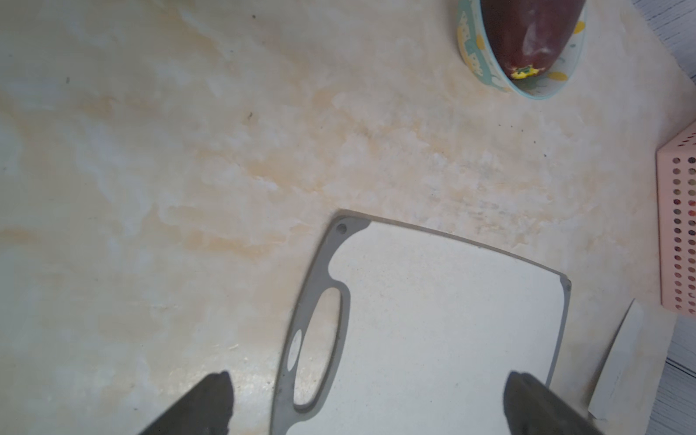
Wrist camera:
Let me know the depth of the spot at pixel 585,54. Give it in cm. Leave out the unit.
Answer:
31.5
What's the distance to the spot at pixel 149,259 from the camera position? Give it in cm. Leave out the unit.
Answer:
17.5
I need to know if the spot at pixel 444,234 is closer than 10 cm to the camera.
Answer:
no
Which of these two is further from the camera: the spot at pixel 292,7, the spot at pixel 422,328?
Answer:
spot at pixel 422,328
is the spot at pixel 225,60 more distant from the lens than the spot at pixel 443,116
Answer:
no
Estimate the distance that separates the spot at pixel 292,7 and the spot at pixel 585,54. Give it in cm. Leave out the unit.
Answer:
33.0
